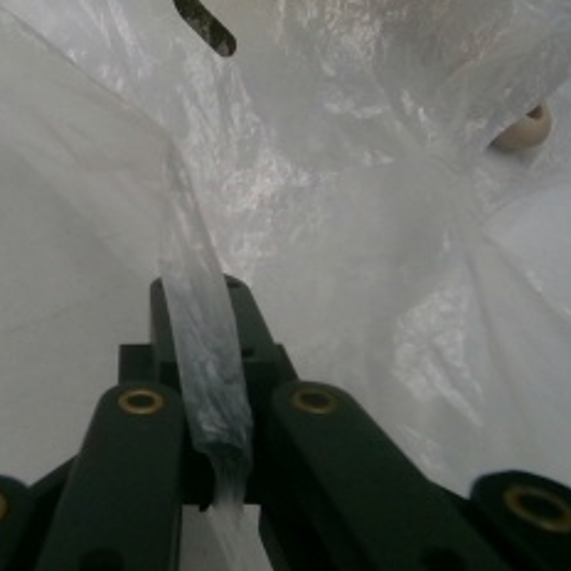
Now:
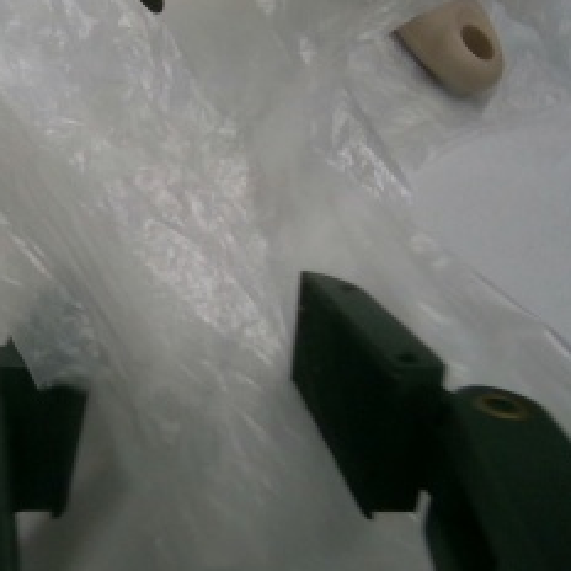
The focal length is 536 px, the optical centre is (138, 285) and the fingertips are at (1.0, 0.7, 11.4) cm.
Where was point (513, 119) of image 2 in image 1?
[558, 175]
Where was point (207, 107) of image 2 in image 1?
[279, 159]
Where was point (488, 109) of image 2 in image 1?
[534, 165]
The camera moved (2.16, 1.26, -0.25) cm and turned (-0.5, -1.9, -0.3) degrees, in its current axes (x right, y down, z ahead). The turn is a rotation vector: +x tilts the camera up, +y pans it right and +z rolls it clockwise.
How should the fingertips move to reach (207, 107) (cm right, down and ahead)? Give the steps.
Same point in image 1: (279, 159)
Lens distortion: small
Without the rotation = (279, 159) rotated by (0.5, 1.9, 0.3) degrees = (299, 154)
Parallax in x = 299 - 207 = 92 px
Pixels from centre = 299 - 138 = 161 px
Depth = (focal length * move right - pixels from centre * move ahead) / parallax = (536 * 2.16 - 161 * (-0.25)) / 92 = (1157.76 - (-40.25)) / 92 = 1198.01 / 92 = 13.0 cm
Right of the camera = (x - centre x) * depth / focal length = (207 - 138) * 13.0 / 536 = 1.7 cm
Down from the camera = (y - centre y) * depth / focal length = (107 - 285) * 13.0 / 536 = -4.3 cm
From the fingertips = (right, down, depth) - fingertips = (1.7, -4.3, 13.0) - (1.0, 0.7, 11.4) = (0.7, -5.0, 1.6) cm
If I closed now, would that point be between the fingertips? no
